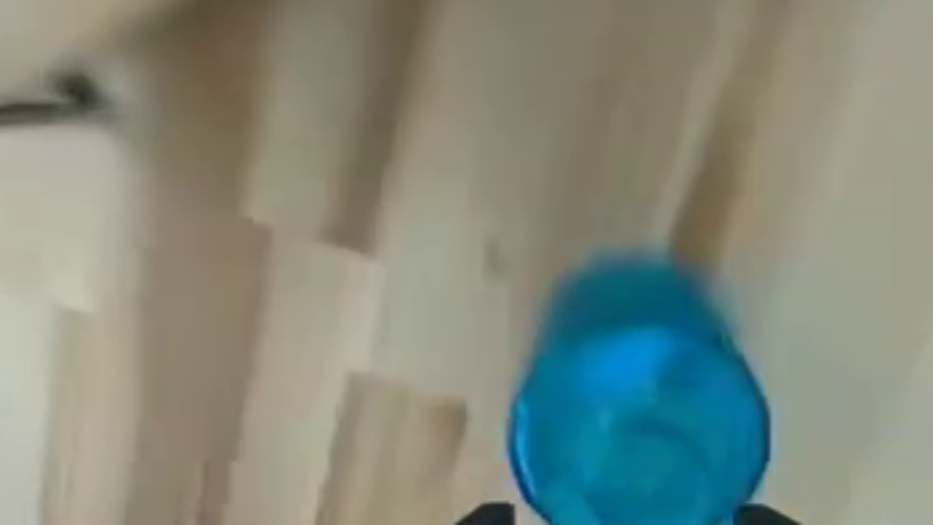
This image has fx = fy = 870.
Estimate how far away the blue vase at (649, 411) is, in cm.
19.8
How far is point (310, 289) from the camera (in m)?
0.283
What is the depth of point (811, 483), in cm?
29.8
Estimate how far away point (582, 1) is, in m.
0.250
